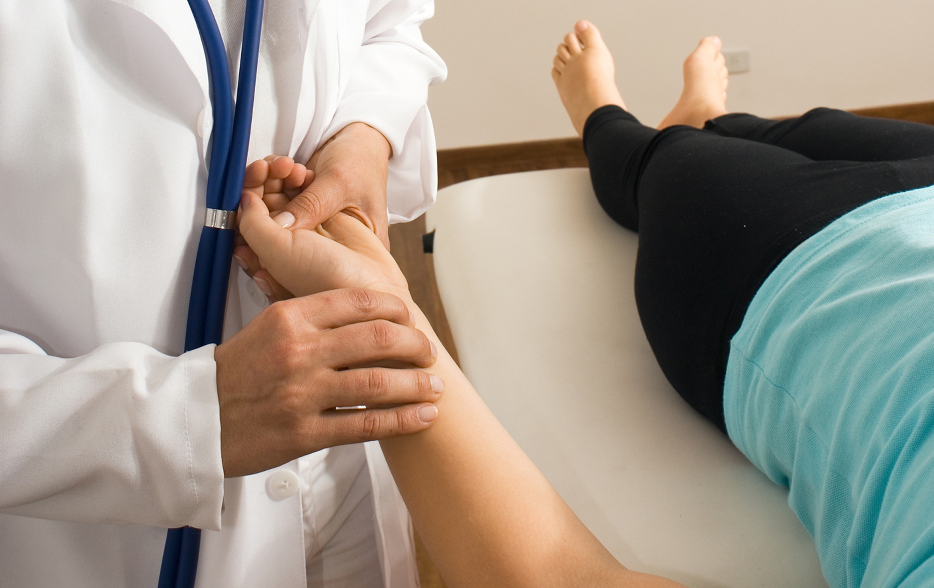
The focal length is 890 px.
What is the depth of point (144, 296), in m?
0.707
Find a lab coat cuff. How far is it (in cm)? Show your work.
Pixel: (205, 438)
Opposite edges: (201, 347), (208, 528)
Size in pixels = √((208 - 201)² + (528 - 347)²) = 181 px
Physical size ≈ 13.5 cm
Distance from the camera = focal length × physical size / size in pixels = 890 × 13.5 / 181 = 66.4 cm
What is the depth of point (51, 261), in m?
0.667
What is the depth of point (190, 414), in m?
0.660
